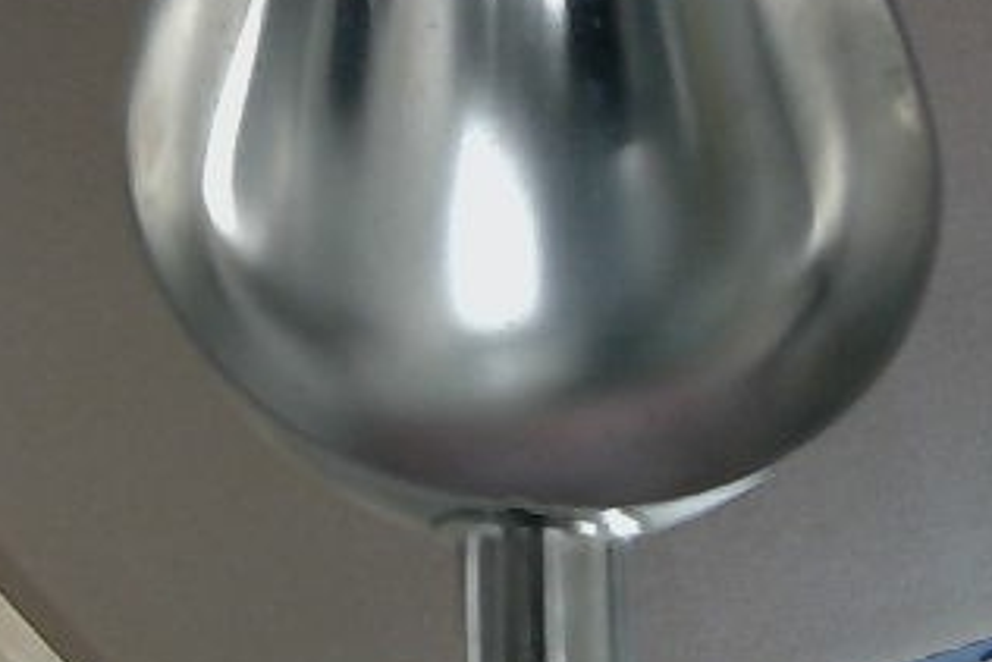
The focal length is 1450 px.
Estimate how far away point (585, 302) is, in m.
0.127
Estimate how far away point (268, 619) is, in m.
0.452
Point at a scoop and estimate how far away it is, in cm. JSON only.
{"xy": [538, 183], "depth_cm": 12.8}
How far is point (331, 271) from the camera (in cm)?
13.1
